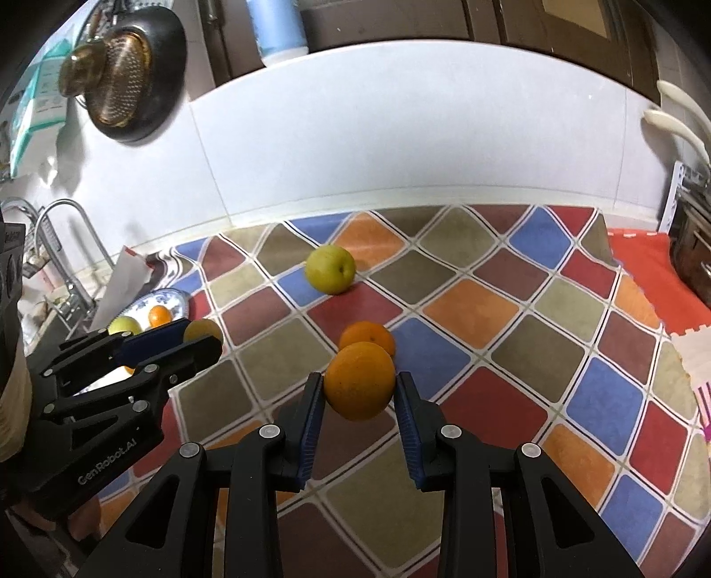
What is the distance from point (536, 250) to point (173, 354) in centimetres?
35.0

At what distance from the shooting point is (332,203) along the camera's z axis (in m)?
0.327

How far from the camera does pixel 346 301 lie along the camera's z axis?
0.265 metres

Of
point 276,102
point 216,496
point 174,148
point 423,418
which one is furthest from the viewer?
point 174,148

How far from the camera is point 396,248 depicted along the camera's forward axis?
310 mm

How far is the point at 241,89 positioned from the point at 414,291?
1.016 feet

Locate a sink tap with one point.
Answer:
[89, 223]

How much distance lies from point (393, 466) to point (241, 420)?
0.387 ft

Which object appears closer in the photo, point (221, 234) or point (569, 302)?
point (569, 302)

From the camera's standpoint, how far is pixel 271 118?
0.835 ft

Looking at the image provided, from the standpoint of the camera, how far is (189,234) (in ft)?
1.230

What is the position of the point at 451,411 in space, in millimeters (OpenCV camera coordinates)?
(62, 70, 168)

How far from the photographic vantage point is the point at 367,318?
0.243 metres

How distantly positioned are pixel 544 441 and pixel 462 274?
179 millimetres

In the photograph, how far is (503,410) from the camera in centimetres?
15.9

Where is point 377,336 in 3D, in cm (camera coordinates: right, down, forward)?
(1.2, 2.0, 18.5)

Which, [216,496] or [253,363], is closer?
[216,496]

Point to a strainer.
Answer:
(120, 80)

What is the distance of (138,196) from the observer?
12.80 inches
